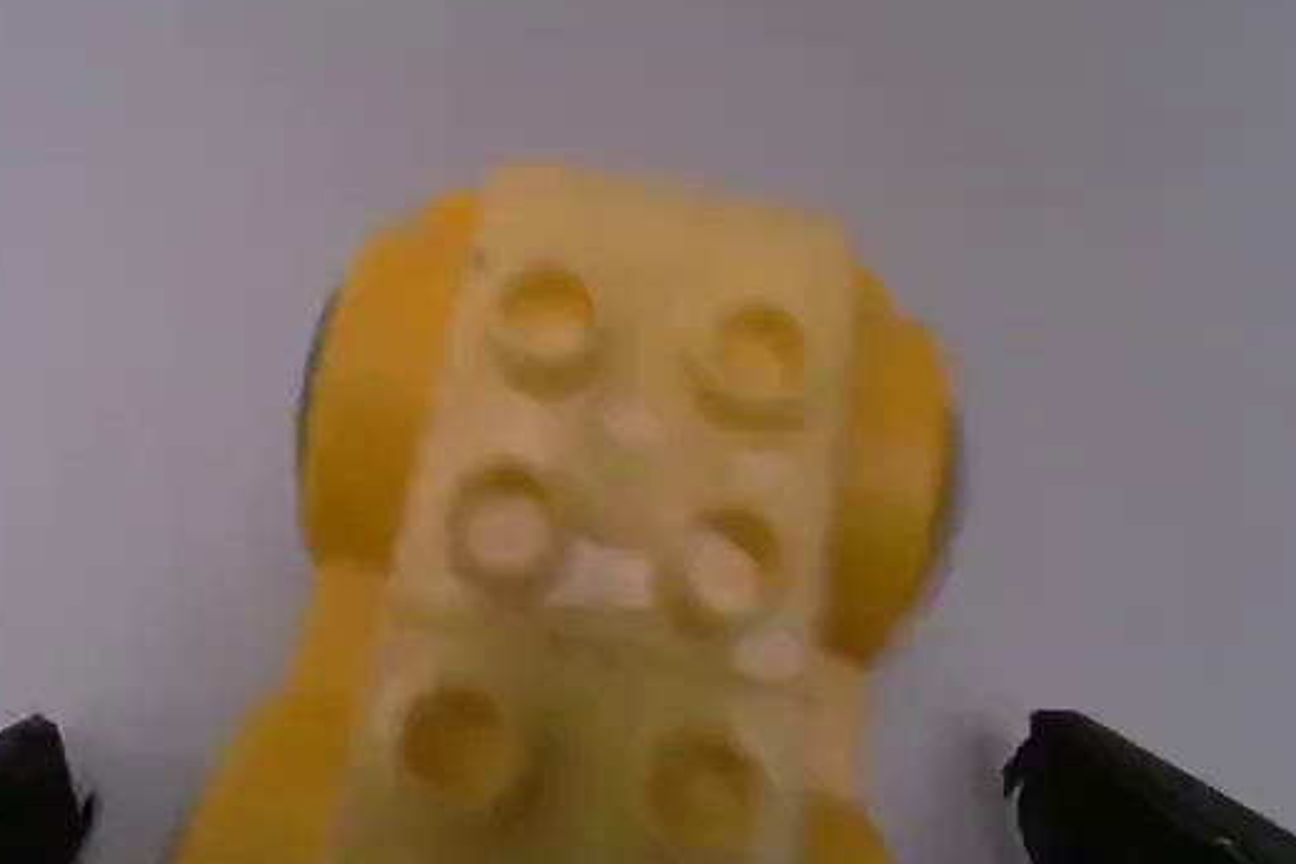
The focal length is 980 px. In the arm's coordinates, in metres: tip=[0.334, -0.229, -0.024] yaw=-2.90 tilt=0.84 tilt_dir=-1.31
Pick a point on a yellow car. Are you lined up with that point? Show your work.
Yellow car: pixel (603, 448)
Going straight down, the gripper lands at: (550, 770)
Error right in the picture ≈ 0.005 m
Error up in the picture ≈ 0.024 m
Picture right, in the arm's axes = (cos(yaw), sin(yaw)) = (cos(-2.90), sin(-2.90)) = (-0.971, -0.239)
Picture up, in the arm's axes = (-sin(yaw), cos(yaw)) = (0.239, -0.971)
Move = error right × picture right + error up × picture up = 0.005 × (-0.971, -0.239) + 0.024 × (0.239, -0.971) = (0.001, -0.024) m
New position = tip + move = (0.334, -0.229) + (0.001, -0.024) = (0.335, -0.253) m
Distance to move = √(0.001² + (-0.024)²) = 0.024 m
Lined up (within 0.02 m)? 0.024 ≥ 0.02, so no
